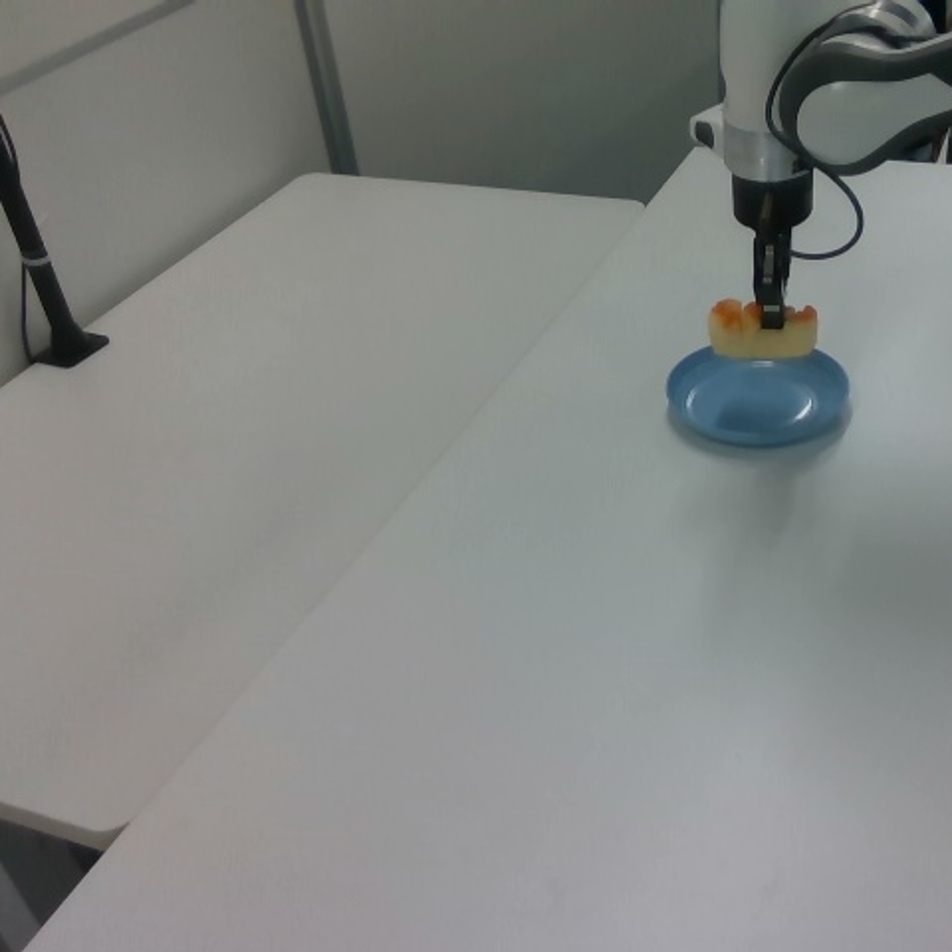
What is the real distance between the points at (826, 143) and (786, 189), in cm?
15.5
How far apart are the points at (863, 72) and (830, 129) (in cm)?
4.7
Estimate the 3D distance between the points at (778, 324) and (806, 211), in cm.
13.3
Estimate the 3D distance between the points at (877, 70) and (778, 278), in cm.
25.7
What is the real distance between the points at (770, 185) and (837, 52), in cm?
20.4
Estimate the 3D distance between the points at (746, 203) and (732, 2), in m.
0.183
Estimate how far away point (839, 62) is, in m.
0.909
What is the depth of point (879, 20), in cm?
95.4
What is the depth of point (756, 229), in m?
1.118
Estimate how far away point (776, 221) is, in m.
1.107
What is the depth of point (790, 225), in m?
1.113
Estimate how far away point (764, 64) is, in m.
1.000
